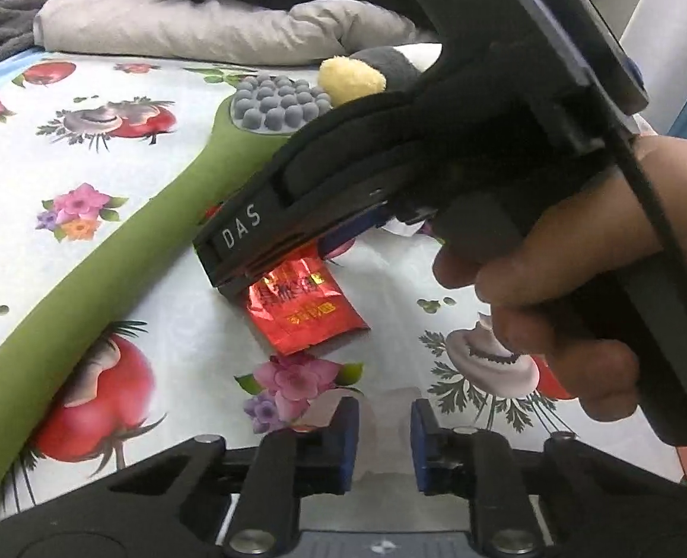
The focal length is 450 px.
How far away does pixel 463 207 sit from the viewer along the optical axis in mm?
127

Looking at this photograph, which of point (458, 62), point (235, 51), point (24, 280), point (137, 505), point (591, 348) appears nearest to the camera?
point (137, 505)

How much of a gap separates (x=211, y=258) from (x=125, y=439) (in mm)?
80

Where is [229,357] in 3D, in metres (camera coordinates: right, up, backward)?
(-0.052, -0.035, -0.194)

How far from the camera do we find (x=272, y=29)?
491 millimetres

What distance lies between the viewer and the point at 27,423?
0.425ft

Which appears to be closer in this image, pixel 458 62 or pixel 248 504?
pixel 248 504

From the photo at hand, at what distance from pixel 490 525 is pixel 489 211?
86 mm

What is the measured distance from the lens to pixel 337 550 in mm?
55

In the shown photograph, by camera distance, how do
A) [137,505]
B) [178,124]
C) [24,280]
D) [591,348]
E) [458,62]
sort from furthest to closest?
[178,124]
[24,280]
[591,348]
[458,62]
[137,505]

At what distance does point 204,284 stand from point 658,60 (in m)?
2.319

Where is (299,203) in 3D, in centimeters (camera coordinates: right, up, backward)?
(-1.2, 2.0, -11.4)

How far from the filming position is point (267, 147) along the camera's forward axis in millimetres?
290

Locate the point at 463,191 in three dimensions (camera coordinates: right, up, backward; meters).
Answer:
(0.034, 0.025, -0.122)

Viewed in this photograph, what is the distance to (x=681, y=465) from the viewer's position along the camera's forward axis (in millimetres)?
196

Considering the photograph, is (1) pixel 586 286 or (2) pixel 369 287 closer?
(1) pixel 586 286

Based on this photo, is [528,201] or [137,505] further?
[528,201]

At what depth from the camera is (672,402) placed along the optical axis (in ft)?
0.334

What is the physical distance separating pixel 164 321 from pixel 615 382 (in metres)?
0.187

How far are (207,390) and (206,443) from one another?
0.090m

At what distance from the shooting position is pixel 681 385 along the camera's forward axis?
9.7cm

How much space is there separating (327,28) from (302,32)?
31 mm

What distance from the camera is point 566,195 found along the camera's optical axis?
104mm
